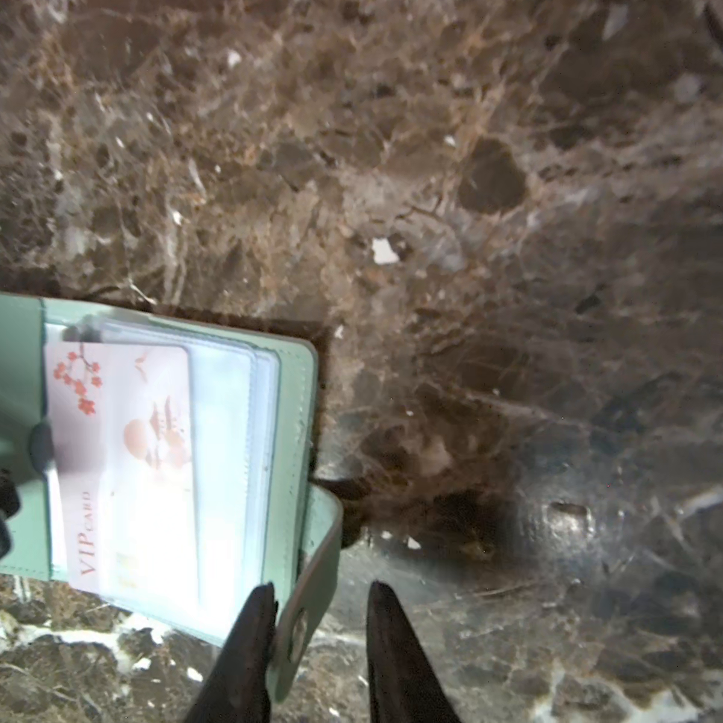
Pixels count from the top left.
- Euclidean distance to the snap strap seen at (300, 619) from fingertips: 4 mm
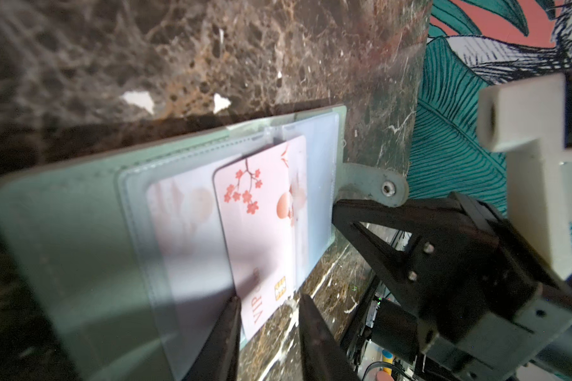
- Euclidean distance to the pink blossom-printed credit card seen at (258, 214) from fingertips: 38 mm
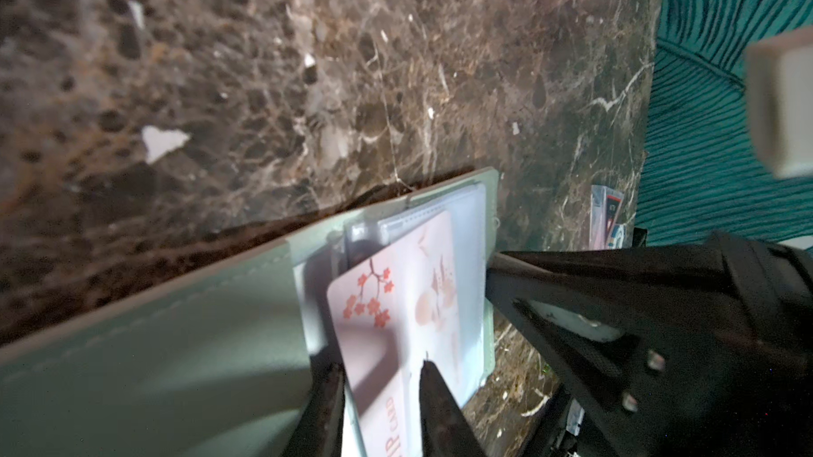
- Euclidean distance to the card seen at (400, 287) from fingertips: 28 mm
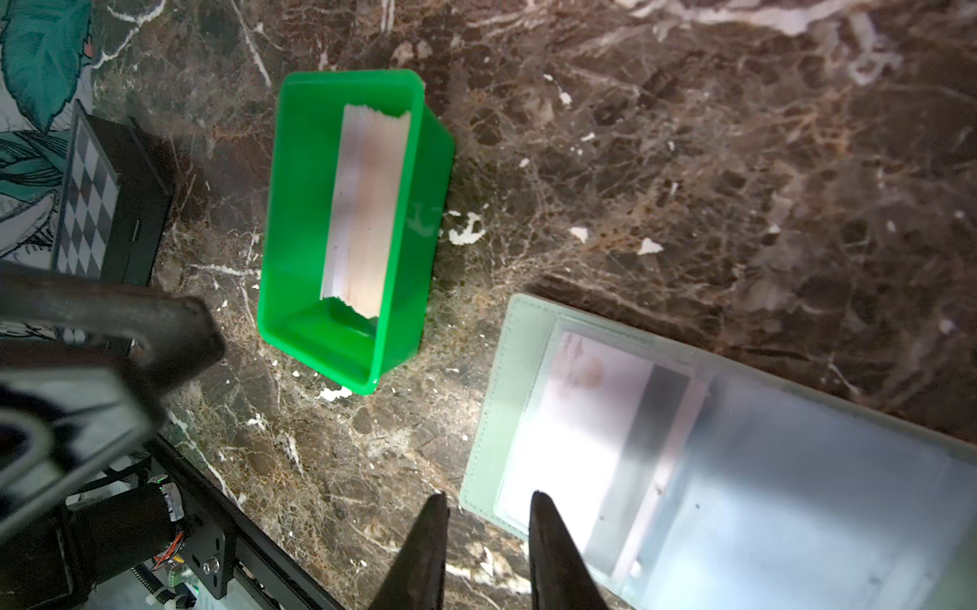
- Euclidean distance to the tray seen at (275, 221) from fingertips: 176 mm
